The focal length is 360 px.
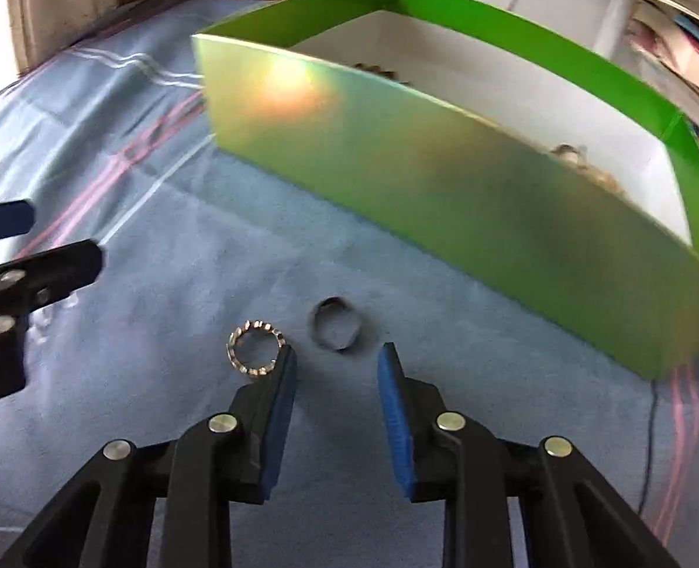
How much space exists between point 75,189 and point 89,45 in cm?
34.0

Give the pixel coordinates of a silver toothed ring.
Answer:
(255, 350)

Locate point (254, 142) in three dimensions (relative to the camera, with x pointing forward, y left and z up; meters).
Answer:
(0.169, 0.048, 0.072)

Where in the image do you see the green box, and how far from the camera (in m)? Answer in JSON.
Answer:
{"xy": [460, 188], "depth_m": 0.125}

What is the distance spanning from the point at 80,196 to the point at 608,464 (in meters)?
0.309

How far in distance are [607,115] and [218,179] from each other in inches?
11.57

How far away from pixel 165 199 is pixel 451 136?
0.476 feet

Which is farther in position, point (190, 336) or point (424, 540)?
point (190, 336)

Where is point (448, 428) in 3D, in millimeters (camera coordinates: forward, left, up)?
(77, -23, -34)

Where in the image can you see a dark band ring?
[334, 331]

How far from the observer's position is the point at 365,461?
0.116 metres

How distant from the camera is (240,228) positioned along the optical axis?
163 mm

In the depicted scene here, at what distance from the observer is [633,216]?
0.088 meters

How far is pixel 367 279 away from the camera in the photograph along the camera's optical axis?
0.504 ft

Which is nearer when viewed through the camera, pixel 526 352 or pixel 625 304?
pixel 625 304

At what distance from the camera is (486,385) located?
133mm

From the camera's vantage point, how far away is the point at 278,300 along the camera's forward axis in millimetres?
146

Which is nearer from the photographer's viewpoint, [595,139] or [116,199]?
[116,199]

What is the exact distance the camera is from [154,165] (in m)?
0.183

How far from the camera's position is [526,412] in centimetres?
12.7
